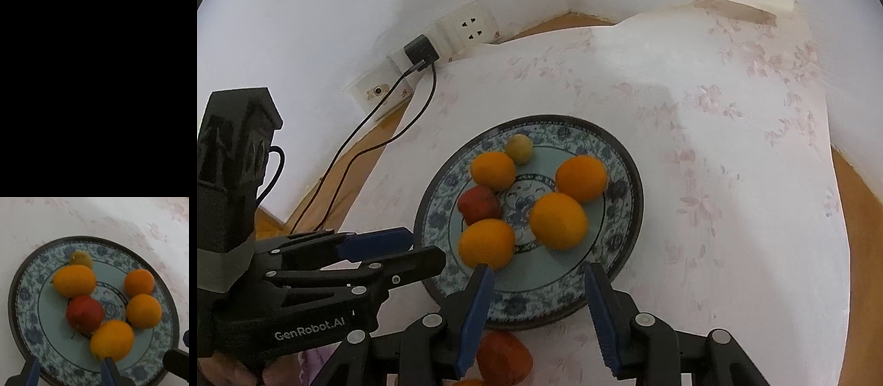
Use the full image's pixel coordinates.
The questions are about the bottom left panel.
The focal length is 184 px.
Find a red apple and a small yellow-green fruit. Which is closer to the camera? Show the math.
Red apple: pixel (84, 313), depth ≈ 14.6 cm
Small yellow-green fruit: pixel (80, 258), depth ≈ 17.7 cm
Comparison: 14.6 < 17.7
Closer to the camera: red apple
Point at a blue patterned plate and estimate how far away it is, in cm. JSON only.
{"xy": [164, 340], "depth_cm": 17.4}
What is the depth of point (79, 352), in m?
0.157
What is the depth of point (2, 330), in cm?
15.5
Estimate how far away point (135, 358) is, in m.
0.165
